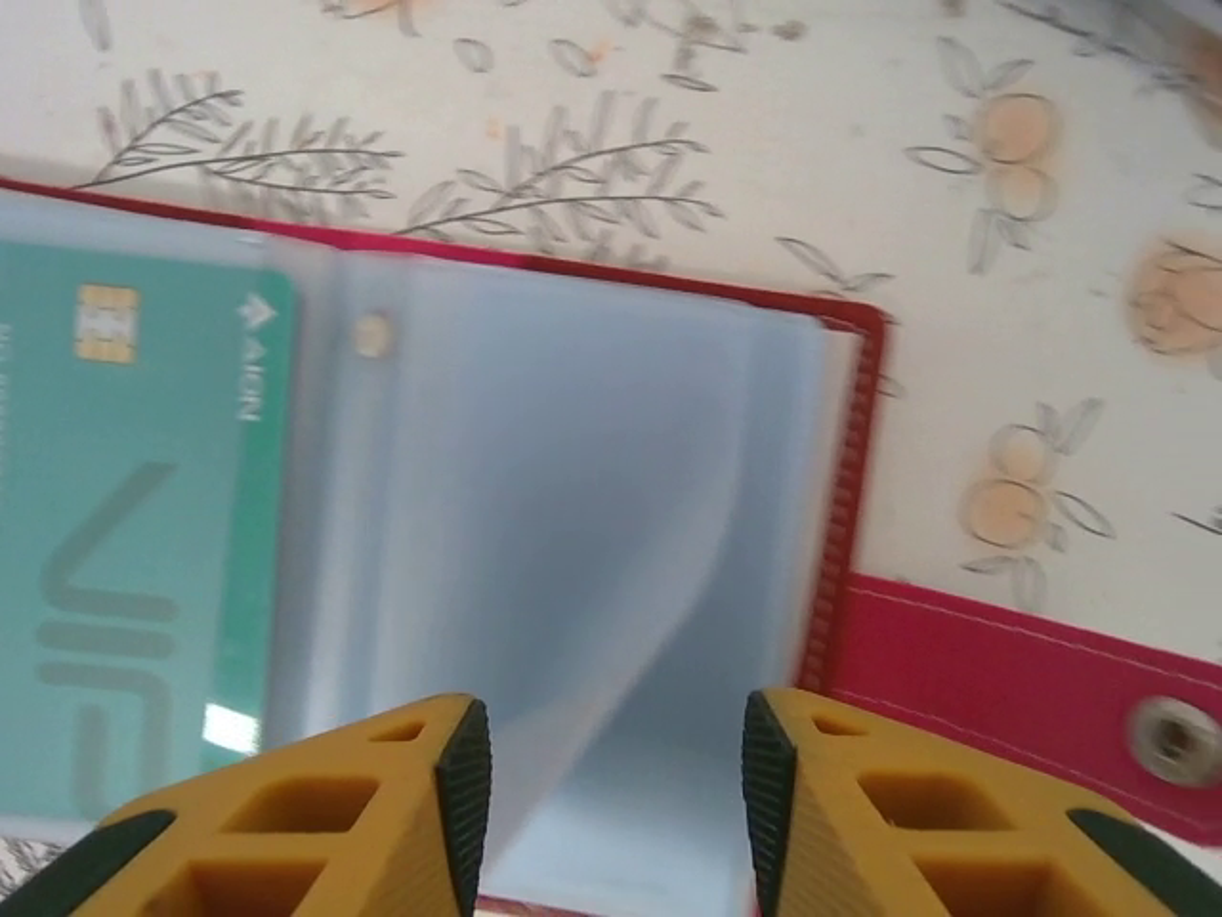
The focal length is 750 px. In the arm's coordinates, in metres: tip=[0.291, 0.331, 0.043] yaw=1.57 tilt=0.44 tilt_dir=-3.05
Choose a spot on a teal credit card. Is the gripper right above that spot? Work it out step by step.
Teal credit card: pixel (146, 367)
Where the gripper would land: (625, 662)
Offset right in the picture ≈ -0.070 m
Offset up in the picture ≈ 0.047 m
Picture right, in the arm's axes = (cos(yaw), sin(yaw)) = (cos(1.57), sin(1.57)) = (0.001, 1.000)
Picture up, in the arm's axes = (-sin(yaw), cos(yaw)) = (-1.000, 0.001)
Move = offset right · picture right + offset up · picture up = -0.070 · (0.001, 1.000) + 0.047 · (-1.000, 0.001) = (-0.047, -0.070) m
New position = tip + move = (0.291, 0.331) + (-0.047, -0.070) = (0.244, 0.261) m
Distance to move = √((-0.047)² + (-0.070)²) = 0.084 m
Lined up (within 0.02 m)? 0.084 ≥ 0.02, so no
